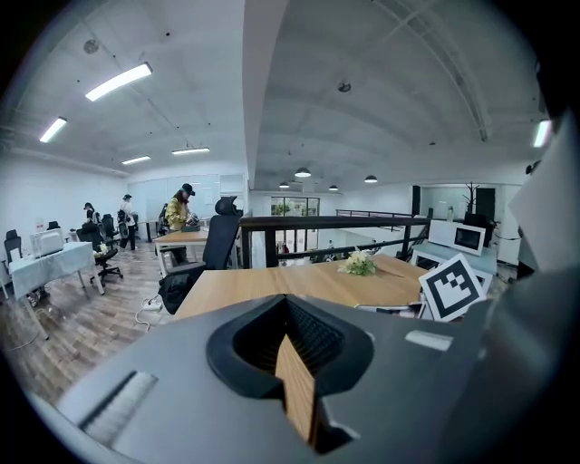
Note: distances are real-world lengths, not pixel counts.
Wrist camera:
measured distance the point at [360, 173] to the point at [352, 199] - 1530 millimetres
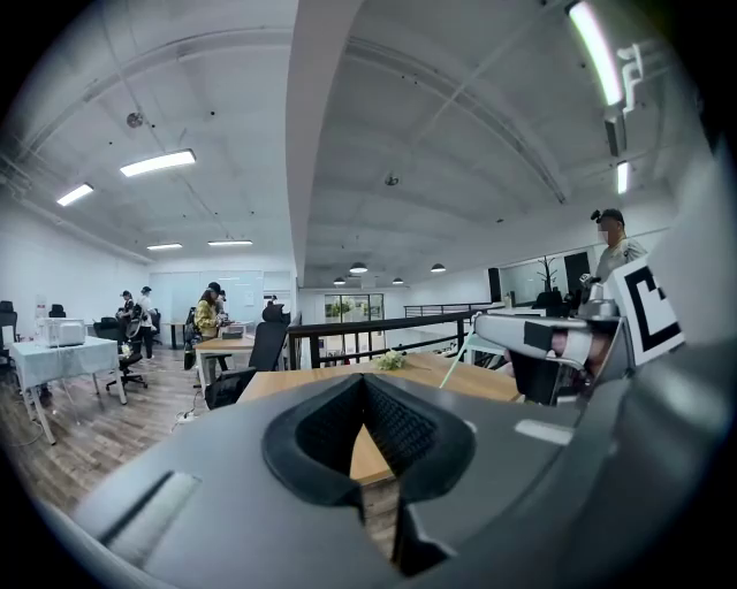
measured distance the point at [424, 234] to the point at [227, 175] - 5899 millimetres
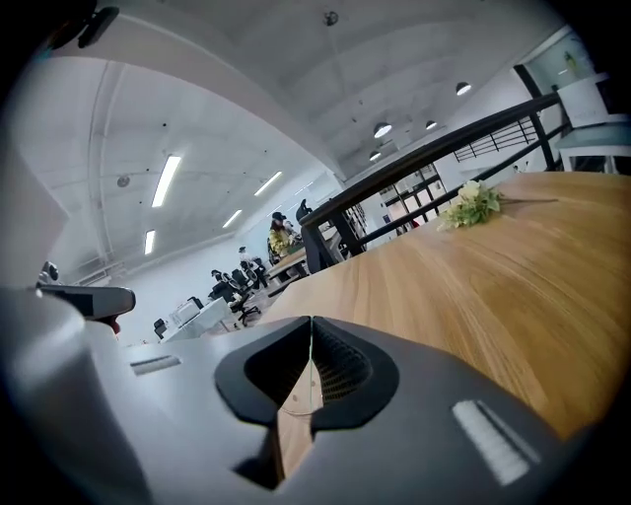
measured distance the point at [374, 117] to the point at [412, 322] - 6589 millimetres
